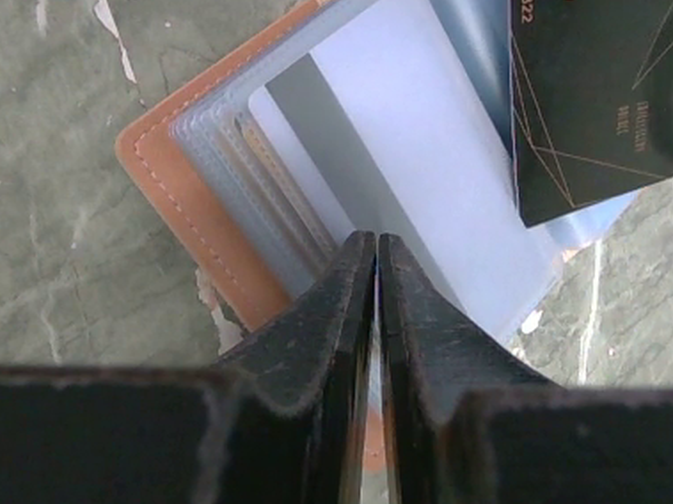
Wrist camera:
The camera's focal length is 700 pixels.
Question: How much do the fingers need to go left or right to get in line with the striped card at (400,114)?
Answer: right: 0.3 centimetres

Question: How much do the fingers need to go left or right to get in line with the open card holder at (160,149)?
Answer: left: 4.8 centimetres

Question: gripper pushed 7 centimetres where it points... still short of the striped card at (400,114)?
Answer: no

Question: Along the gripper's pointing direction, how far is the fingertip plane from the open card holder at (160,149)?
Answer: roughly 1.4 centimetres

